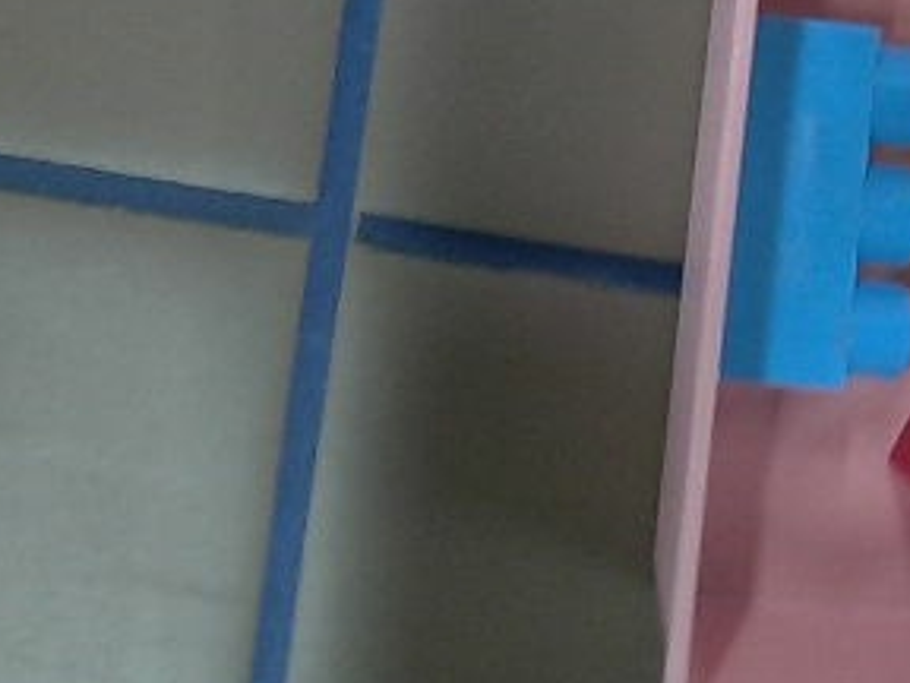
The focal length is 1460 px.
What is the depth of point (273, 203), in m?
0.393
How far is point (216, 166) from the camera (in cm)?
39.1
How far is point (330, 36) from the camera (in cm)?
39.2
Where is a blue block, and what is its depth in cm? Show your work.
Location: (835, 96)
Edges: (815, 386), (854, 28)
Size in pixels = √((854 - 815)² + (386 - 28)²) = 360 px
Real size ≈ 9.1 cm
Depth = focal length × real size / size in pixels = 1460 × 9.1 / 360 = 36.9 cm
